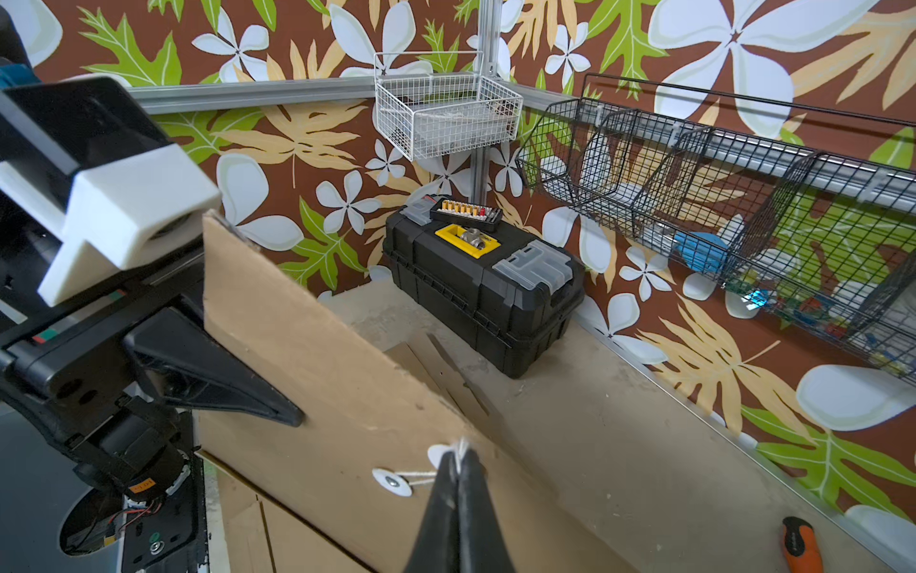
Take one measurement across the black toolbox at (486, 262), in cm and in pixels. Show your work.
Physical size ≈ 23.5 cm
Opposite edges: (440, 319), (515, 227)
Size in pixels = √((515 − 440)² + (319 − 227)²) = 119 px
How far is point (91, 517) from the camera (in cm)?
40.9
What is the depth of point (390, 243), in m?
0.711
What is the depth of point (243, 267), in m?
0.109
